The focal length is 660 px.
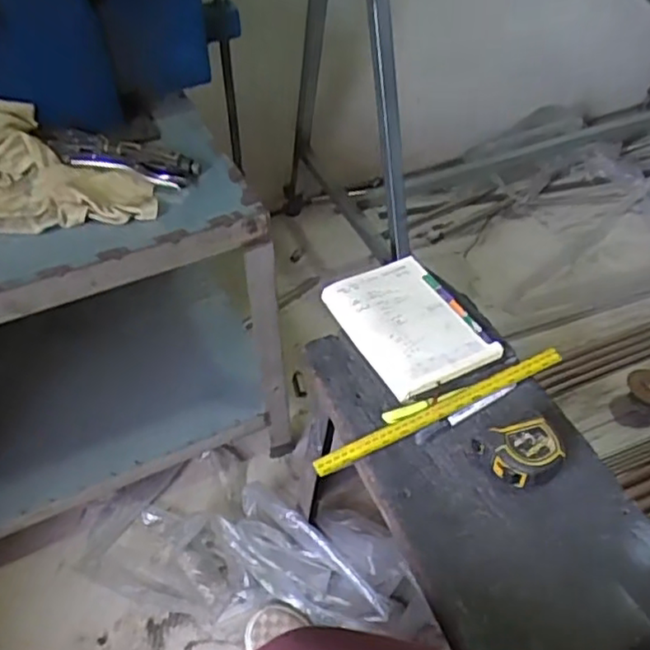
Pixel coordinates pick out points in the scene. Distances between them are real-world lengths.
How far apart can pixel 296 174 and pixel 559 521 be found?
1.13 m

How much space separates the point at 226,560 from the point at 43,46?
2.519 ft

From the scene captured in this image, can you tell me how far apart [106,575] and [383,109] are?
90.0 centimetres

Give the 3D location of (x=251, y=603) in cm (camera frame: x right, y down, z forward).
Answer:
(-11.3, 42.8, 99.4)

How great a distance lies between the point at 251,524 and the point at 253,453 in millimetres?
185

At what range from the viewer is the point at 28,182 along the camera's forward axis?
81.1 cm

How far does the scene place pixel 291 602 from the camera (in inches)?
39.23

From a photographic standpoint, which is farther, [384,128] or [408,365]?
[384,128]

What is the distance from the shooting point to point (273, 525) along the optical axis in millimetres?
1027

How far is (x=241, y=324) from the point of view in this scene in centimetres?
125.8

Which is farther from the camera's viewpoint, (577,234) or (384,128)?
(577,234)

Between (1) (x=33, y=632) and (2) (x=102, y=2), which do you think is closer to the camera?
(2) (x=102, y=2)

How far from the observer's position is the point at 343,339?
852mm

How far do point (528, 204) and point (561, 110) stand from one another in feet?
0.77

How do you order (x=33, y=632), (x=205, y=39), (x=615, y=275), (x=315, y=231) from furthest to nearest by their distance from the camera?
(x=315, y=231) → (x=615, y=275) → (x=33, y=632) → (x=205, y=39)

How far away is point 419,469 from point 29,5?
66.3 cm

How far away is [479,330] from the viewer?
2.731ft

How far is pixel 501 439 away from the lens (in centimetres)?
69.2

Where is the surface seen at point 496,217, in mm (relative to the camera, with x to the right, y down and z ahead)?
(418, -260, 1597)

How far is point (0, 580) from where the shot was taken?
104.5 centimetres

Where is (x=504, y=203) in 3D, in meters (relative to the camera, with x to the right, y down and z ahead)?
(0.448, -0.303, 1.632)

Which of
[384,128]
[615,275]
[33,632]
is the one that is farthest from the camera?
[615,275]

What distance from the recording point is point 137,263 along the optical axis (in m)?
0.77
